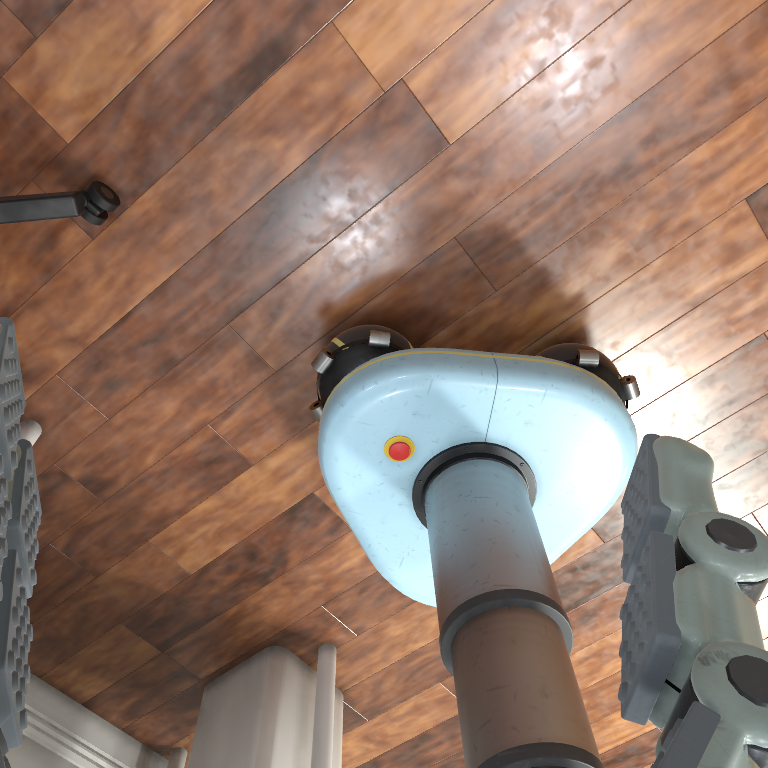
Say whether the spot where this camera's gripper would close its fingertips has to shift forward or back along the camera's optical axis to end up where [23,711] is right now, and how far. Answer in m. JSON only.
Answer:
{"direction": "back", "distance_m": 0.037}

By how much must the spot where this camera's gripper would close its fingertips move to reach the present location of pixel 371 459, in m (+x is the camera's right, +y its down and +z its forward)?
(-0.010, 0.104, 0.978)

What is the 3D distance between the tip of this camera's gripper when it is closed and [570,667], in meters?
0.774

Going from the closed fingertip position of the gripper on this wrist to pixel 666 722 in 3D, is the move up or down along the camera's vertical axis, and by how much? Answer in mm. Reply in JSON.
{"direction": "down", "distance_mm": 37}

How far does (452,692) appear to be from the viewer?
1781 millimetres

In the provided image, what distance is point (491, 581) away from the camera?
88.5cm

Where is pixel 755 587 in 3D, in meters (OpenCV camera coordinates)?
(0.058, 0.032, 0.114)

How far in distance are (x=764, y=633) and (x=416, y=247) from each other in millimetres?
1259

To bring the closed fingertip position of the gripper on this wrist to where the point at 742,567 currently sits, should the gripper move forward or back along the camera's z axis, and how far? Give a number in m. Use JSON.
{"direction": "back", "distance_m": 0.033}

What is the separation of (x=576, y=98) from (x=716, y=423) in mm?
690

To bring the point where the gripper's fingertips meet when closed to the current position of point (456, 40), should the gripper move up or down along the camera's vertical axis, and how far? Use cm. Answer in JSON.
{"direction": "up", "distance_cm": 51.9}

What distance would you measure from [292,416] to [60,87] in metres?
0.662

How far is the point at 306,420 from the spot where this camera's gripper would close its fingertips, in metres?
1.254

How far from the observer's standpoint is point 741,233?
48.46 inches

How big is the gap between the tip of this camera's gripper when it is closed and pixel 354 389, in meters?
0.935

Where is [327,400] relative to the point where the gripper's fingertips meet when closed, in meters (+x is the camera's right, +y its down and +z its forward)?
(-0.079, 0.013, 0.990)

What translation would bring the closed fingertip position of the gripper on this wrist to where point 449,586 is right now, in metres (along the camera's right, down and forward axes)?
(0.092, 0.244, 0.777)

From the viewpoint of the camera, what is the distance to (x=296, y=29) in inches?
41.87

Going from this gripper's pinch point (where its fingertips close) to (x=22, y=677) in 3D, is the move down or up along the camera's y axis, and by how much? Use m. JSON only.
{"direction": "down", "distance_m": 0.032}

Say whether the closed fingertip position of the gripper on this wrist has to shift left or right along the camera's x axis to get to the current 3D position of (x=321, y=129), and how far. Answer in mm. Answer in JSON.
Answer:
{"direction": "left", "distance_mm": 88}
